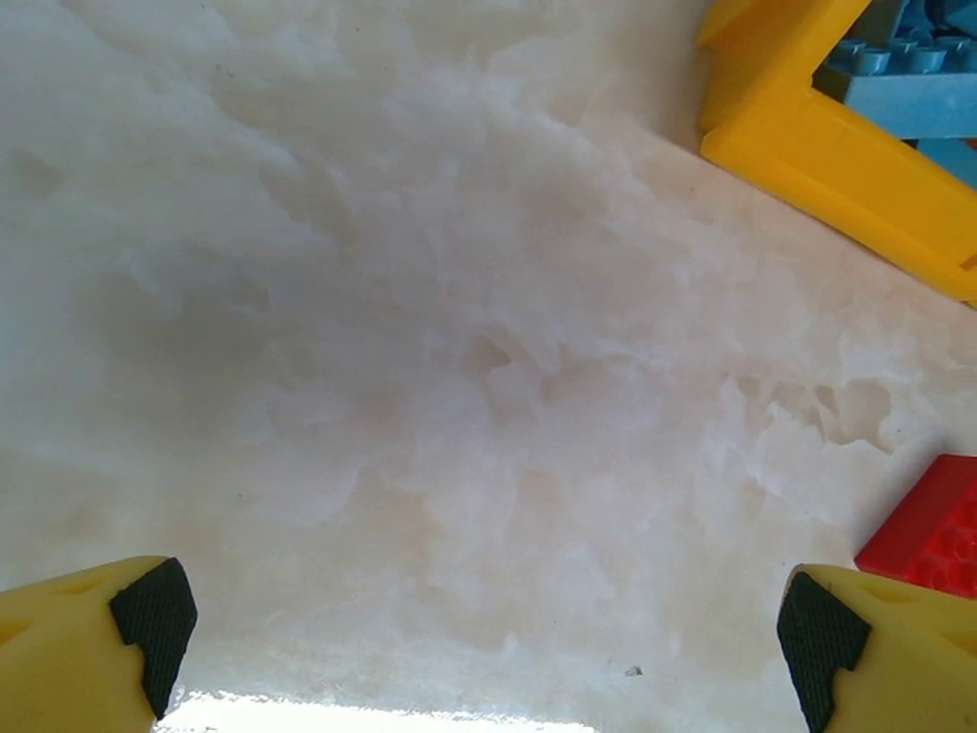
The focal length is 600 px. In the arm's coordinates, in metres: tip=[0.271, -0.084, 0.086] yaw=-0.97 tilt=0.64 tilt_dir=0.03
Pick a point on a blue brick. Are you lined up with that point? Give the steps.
Blue brick: pixel (910, 87)
Going straight down, the gripper lands at: (379, 515)
Offset right in the picture ≈ 0.144 m
Offset up in the picture ≈ 0.125 m
Picture right, in the arm's axes = (cos(yaw), sin(yaw)) = (cos(-0.97), sin(-0.97)) = (0.565, -0.825)
Picture up, in the arm's axes = (-sin(yaw), cos(yaw)) = (0.825, 0.565)
Move = offset right × picture right + offset up × picture up = 0.144 × (0.565, -0.825) + 0.125 × (0.825, 0.565) = (0.184, -0.048) m
New position = tip + move = (0.271, -0.084) + (0.184, -0.048) = (0.455, -0.132) m
Length of the move = √(0.184² + (-0.048)²) = 0.190 m
Lined up (within 0.02 m)? 0.190 ≥ 0.02, so no
